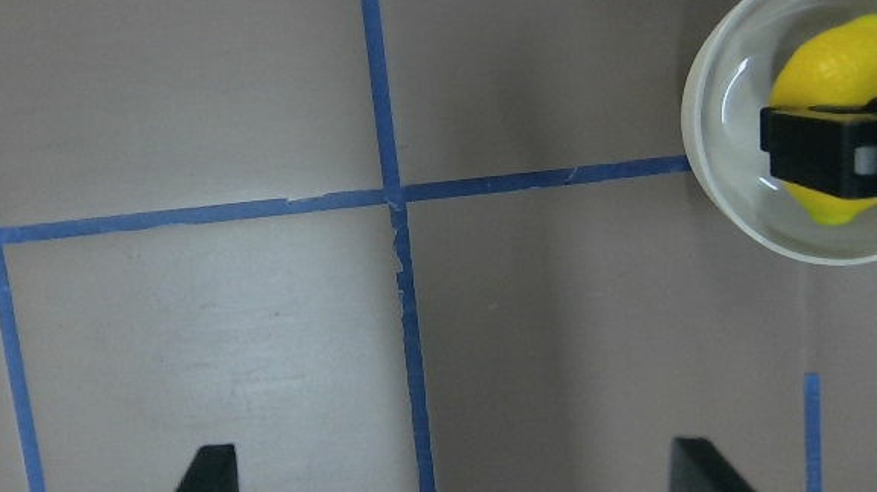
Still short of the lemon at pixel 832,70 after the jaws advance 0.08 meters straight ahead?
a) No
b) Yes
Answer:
b
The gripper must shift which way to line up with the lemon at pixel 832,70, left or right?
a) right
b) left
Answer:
a
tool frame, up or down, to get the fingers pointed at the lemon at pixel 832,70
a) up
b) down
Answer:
a
